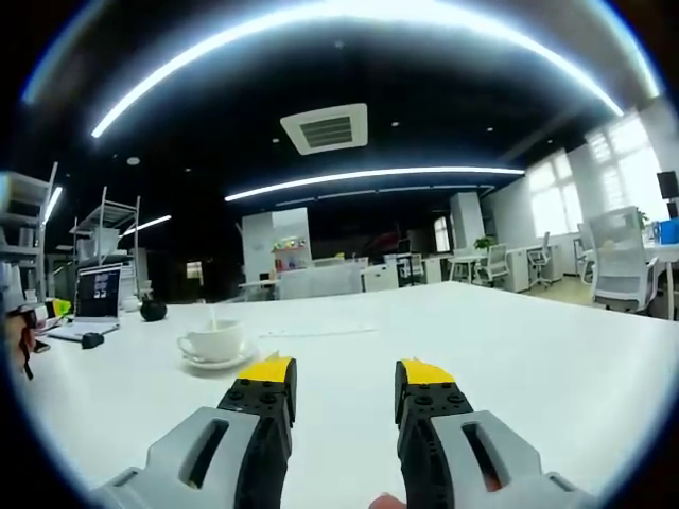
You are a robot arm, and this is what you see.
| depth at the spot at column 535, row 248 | 2.9 metres. |
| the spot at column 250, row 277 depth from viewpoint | 5.4 metres. |
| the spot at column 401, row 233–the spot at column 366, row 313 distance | 4.8 metres. |
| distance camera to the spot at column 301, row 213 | 4.3 metres. |
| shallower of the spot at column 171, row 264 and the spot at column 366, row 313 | The spot at column 366, row 313. |
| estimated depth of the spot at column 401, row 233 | 5.2 metres. |
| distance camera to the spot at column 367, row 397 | 0.2 metres. |
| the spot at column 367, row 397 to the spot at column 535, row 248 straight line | 4.3 metres. |
